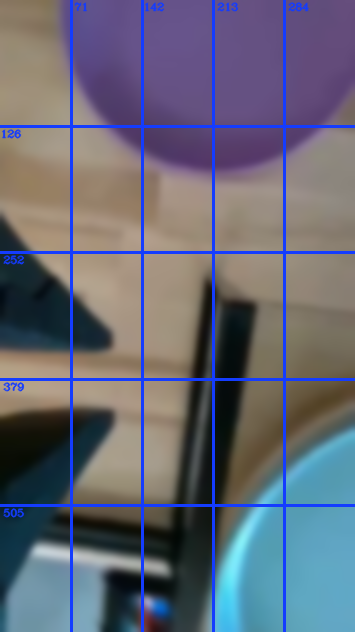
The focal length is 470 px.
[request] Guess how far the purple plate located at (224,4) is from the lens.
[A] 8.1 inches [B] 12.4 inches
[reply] [B]
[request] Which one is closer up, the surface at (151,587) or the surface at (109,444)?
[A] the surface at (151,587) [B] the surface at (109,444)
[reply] [B]
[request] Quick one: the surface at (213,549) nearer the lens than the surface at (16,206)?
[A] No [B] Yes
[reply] [B]
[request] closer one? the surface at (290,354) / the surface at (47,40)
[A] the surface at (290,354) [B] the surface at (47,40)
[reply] [A]
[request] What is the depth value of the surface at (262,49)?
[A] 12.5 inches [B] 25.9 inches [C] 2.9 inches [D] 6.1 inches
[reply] [A]
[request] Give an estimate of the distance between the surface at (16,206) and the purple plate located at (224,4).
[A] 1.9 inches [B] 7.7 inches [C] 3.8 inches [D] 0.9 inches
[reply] [B]
